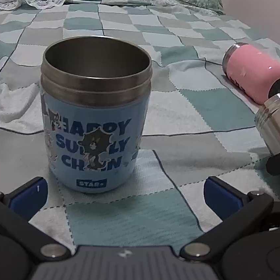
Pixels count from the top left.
The maximum extent of the blue cartoon cup at 95,122 is roughly 13.0 cm.
To fit around the blue cartoon cup at 95,122, the fingers should spread 7.4 cm.
